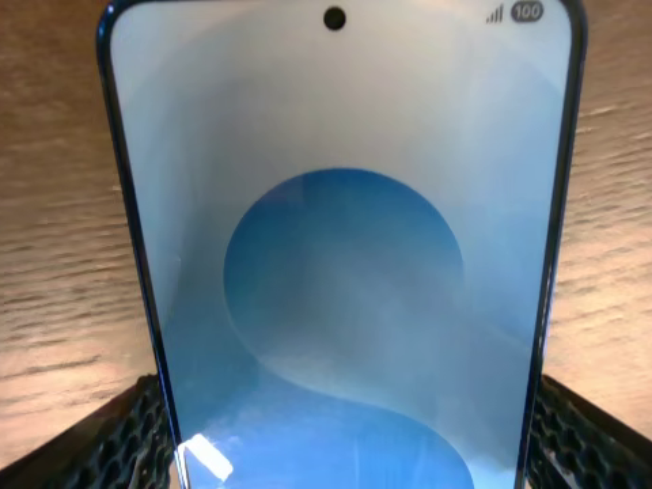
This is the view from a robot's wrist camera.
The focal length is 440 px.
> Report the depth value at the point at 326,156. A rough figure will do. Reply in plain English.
Roughly 7 cm.
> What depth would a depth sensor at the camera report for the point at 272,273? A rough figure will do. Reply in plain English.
It's 8 cm away.
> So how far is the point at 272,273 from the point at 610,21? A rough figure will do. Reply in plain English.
Around 8 cm.
